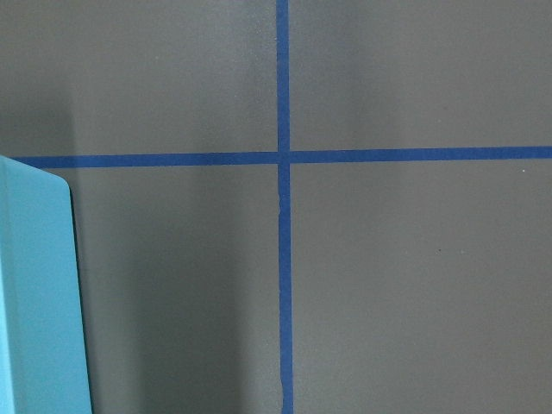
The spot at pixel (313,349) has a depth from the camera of 32.5 cm.
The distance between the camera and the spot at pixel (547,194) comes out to 32.3 cm.
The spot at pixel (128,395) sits 32.7 cm from the camera.
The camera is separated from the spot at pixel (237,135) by 32.7 cm.
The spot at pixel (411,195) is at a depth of 32.4 cm.
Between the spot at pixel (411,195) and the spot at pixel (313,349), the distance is 14.9 cm.
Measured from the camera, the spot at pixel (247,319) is 32.6 cm away.
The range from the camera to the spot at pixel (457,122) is 32.4 cm.
